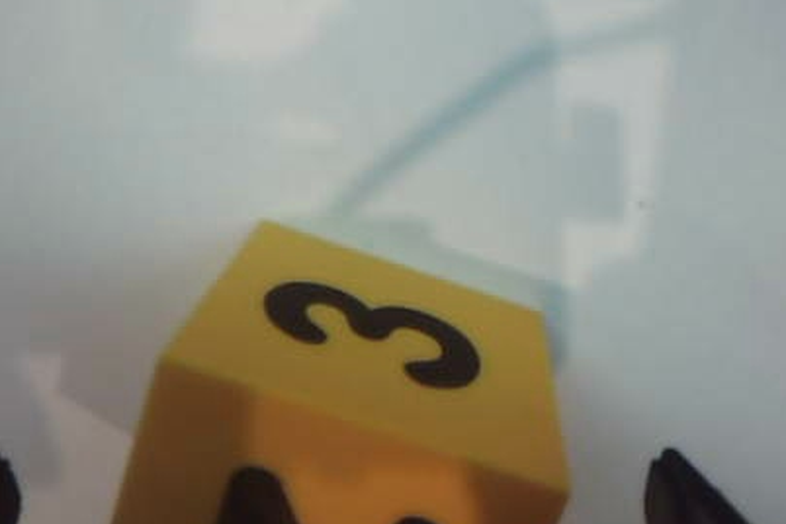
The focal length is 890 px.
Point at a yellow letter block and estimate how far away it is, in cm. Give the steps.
Pixel: (350, 433)
Edge pixels: (147, 404), (558, 519)
Size in pixels = sqrt((558 - 147)**2 + (519 - 404)**2) = 427 px
Real size ~ 4.9 cm
Distance = focal length * real size / size in pixels = 890 * 4.9 / 427 = 10.2 cm
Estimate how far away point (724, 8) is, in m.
0.134
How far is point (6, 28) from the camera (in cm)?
14.5
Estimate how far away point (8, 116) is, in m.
0.148
